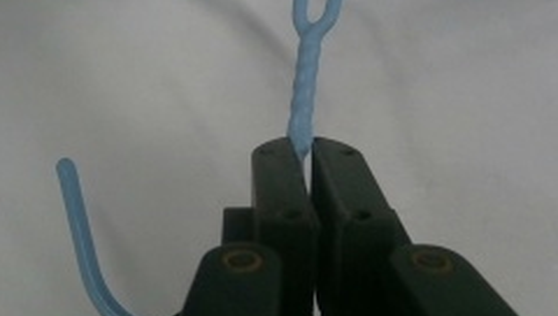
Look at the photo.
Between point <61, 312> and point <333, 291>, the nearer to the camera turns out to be point <333, 291>.
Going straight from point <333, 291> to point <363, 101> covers 10.0 centimeters.
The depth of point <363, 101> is 16.9 centimeters.
